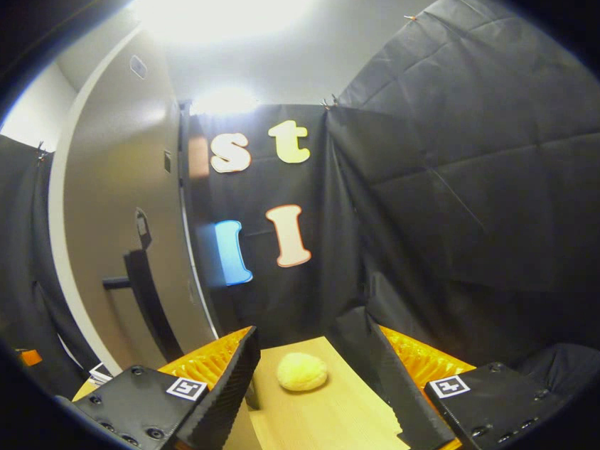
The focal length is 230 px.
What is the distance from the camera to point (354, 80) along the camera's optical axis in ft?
2.50

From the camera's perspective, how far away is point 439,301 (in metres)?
0.57

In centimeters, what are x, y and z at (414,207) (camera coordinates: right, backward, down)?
(33.9, -61.8, -6.1)

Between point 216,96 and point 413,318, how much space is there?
150.5 centimetres

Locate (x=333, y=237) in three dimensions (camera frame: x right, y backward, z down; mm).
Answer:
(150, -1025, 62)

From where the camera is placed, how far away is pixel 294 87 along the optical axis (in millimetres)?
1110

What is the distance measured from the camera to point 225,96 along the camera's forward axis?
39.23 inches

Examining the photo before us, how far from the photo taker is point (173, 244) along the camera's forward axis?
1.038 feet

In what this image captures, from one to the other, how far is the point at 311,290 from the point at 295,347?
12.37 inches

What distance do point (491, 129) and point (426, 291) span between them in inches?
22.84

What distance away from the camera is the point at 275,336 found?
909mm

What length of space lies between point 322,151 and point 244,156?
38.4 centimetres

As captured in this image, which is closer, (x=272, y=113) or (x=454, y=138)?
(x=454, y=138)

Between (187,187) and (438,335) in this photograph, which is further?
(438,335)

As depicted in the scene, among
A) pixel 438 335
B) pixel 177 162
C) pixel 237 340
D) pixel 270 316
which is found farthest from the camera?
pixel 270 316

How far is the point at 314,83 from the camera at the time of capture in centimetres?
112.7

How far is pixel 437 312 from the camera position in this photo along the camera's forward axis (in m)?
0.59

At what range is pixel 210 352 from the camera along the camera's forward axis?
0.10 metres

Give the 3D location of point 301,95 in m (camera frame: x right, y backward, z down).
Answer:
(-0.007, -1.107, -0.840)

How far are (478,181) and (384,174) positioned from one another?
1.206 feet

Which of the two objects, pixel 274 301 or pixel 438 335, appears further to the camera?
pixel 274 301

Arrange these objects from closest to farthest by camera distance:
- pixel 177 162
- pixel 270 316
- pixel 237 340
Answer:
1. pixel 237 340
2. pixel 177 162
3. pixel 270 316

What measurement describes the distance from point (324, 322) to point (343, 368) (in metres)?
0.38
